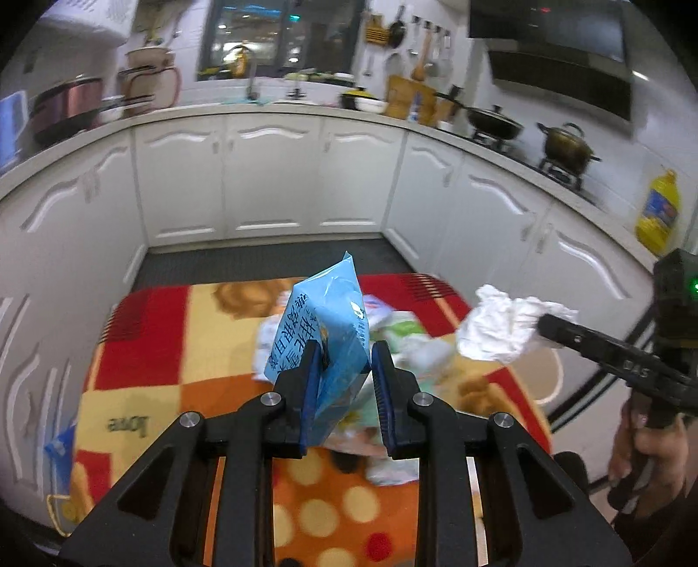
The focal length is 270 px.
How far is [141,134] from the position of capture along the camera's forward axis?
2.593 ft

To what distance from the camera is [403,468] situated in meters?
0.198

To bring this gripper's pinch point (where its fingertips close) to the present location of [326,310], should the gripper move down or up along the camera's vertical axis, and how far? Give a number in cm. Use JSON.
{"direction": "up", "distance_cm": 2.3}

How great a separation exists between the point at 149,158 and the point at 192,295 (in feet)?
3.387

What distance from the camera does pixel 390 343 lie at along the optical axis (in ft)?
1.085

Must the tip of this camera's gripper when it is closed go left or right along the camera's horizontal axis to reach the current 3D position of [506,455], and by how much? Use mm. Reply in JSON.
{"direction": "right", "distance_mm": 42}

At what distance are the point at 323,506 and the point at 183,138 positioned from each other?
1310mm

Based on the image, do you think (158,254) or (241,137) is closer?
(241,137)

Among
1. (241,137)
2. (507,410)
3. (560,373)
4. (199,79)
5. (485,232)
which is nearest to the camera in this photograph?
(507,410)

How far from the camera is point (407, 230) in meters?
1.396

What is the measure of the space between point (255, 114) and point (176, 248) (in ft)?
2.613

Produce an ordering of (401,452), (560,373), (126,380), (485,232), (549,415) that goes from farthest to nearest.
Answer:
(485,232) > (549,415) > (560,373) > (126,380) > (401,452)

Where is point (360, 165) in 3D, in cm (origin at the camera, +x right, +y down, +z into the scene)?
(8.0, -62.9, 130.2)

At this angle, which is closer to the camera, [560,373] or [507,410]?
[507,410]

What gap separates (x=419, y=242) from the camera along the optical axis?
1.303 meters

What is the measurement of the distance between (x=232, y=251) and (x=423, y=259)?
98.8 cm

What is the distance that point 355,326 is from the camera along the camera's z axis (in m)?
0.117

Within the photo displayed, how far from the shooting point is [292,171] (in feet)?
3.971

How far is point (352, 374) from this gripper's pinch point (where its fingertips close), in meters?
0.024

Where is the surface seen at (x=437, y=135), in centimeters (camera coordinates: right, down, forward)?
(41.0, -67.3, 101.9)

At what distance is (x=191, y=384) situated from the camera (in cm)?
24.8

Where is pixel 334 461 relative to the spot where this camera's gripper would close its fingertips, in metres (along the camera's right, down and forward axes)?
(-0.010, 0.130, 0.084)

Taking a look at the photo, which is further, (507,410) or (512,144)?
(512,144)

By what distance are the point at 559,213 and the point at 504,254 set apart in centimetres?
27.3

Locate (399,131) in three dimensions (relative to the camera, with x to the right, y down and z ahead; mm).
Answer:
(284, -815, 1234)

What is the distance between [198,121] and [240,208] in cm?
49.9

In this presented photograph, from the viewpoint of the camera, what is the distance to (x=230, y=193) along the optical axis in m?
1.164
